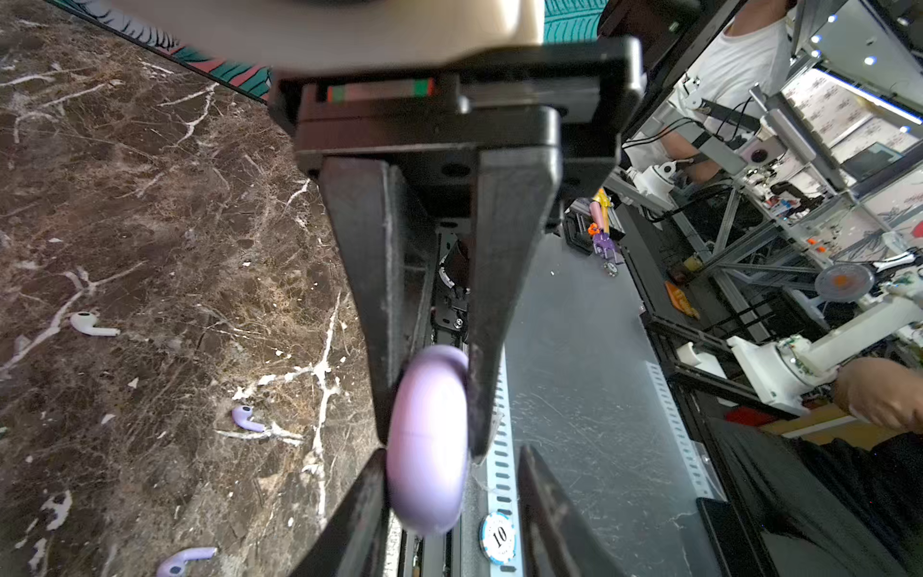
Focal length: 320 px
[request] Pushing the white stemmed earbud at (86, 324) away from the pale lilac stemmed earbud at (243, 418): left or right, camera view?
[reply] left
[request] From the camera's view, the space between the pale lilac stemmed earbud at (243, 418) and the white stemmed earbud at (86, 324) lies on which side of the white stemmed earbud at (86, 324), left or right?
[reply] right
